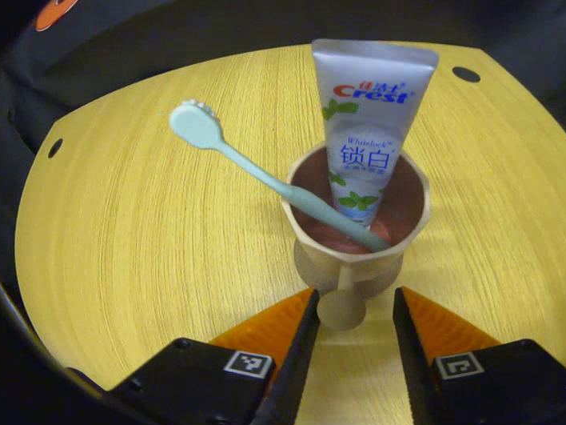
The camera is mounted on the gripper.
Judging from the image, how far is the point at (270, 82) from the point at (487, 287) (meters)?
0.386 meters
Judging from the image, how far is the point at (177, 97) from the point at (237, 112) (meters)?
0.139 meters
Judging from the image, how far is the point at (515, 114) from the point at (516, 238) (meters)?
0.229 meters
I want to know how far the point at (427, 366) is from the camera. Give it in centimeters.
6.3 centimeters
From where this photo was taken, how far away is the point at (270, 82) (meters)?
0.323 meters
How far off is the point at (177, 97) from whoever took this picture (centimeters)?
35.2 centimeters
